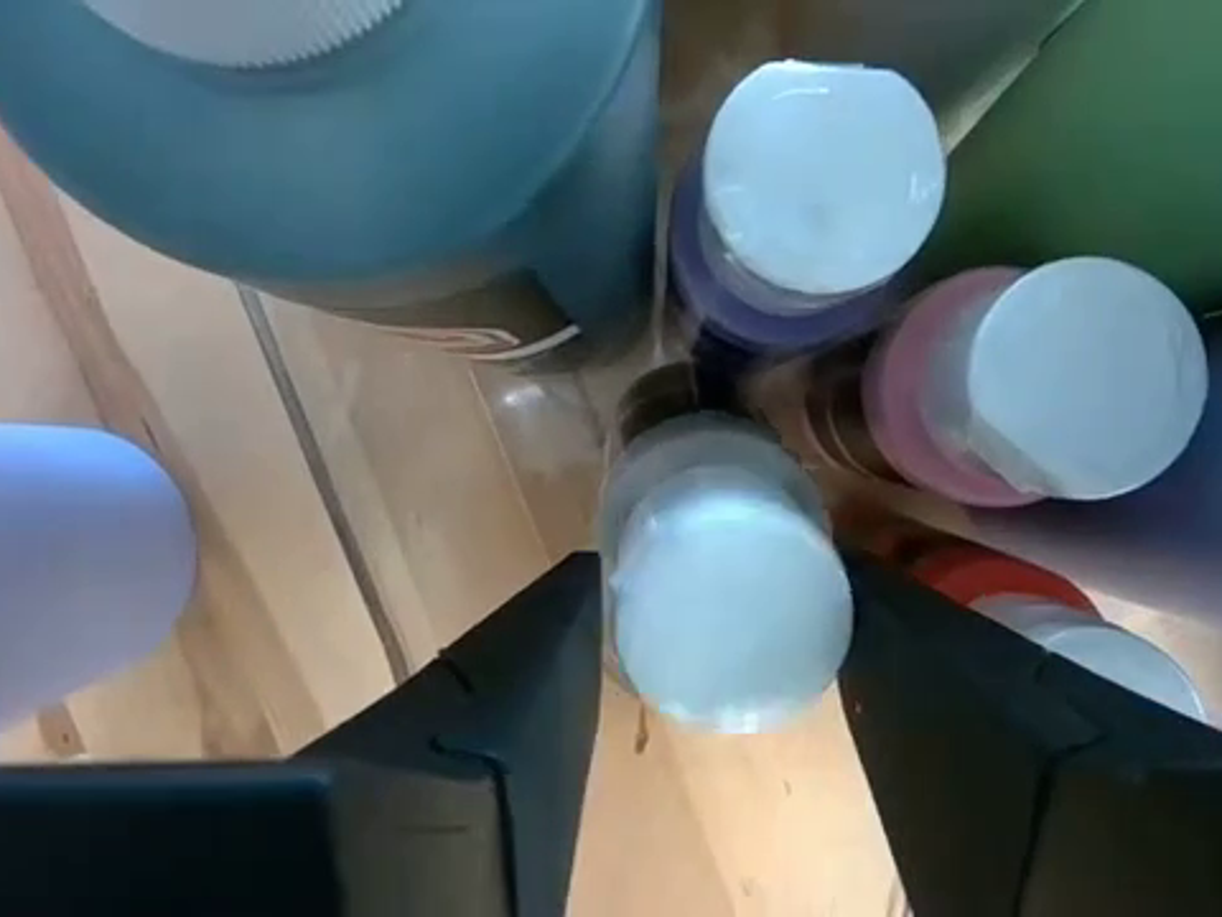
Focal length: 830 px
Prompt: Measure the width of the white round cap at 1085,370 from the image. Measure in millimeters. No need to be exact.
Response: 26 millimeters.

